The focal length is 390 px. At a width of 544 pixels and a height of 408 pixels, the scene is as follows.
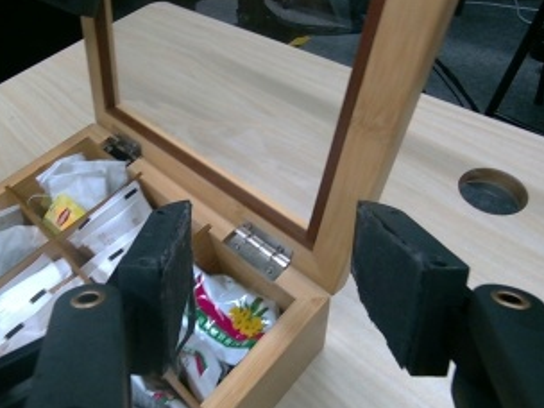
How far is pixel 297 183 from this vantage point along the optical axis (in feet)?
0.654

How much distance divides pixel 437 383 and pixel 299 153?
0.537 feet

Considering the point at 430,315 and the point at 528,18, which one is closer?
the point at 430,315

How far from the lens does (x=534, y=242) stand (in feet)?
0.973

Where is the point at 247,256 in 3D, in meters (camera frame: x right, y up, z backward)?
(-0.014, -0.029, -0.216)

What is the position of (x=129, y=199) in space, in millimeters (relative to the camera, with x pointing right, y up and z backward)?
(-95, 3, -251)

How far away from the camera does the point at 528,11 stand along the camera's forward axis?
1.687 metres

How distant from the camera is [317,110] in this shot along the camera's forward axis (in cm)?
18.0

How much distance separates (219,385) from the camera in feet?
0.562

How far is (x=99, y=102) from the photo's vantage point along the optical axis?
0.926ft

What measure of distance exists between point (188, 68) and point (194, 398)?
17.6cm

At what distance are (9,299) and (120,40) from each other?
180 mm

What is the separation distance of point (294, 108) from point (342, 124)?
0.039 m

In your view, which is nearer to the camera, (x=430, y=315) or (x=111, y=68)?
(x=430, y=315)

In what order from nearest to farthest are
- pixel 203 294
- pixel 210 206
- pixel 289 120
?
1. pixel 289 120
2. pixel 203 294
3. pixel 210 206

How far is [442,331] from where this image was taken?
0.074 m

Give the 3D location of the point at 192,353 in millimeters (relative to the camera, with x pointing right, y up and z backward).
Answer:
(-40, -76, -194)

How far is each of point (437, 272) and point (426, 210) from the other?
26.6 centimetres

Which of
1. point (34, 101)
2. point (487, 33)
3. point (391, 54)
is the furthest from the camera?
point (487, 33)

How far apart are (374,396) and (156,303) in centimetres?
21.0

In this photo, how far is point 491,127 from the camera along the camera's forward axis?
14.71 inches

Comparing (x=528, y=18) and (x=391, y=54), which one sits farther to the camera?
(x=528, y=18)

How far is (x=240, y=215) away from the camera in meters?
0.222
